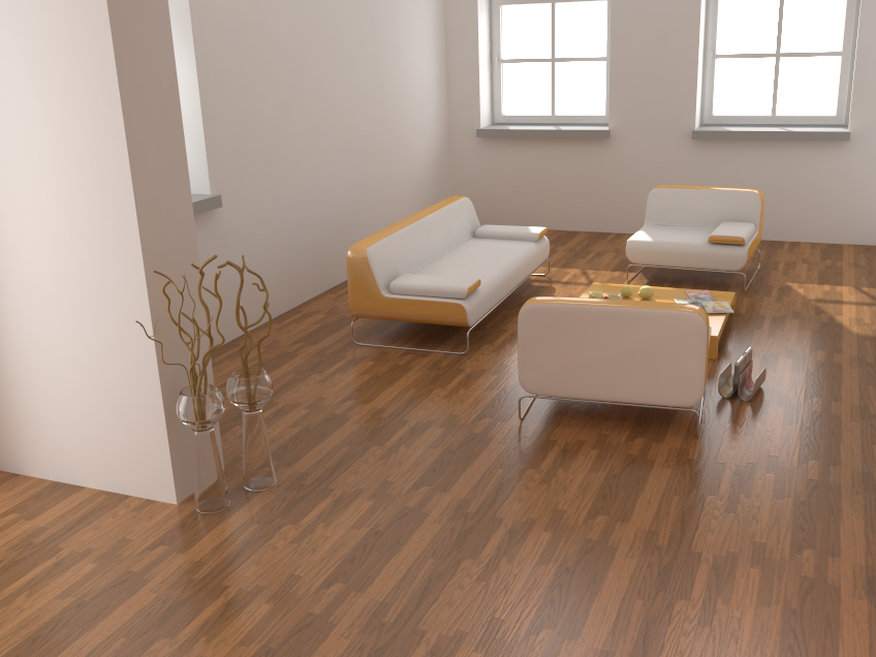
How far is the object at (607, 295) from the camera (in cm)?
619.0
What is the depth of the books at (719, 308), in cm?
598.3
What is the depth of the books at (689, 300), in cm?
615.0
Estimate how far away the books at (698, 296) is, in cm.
629.2
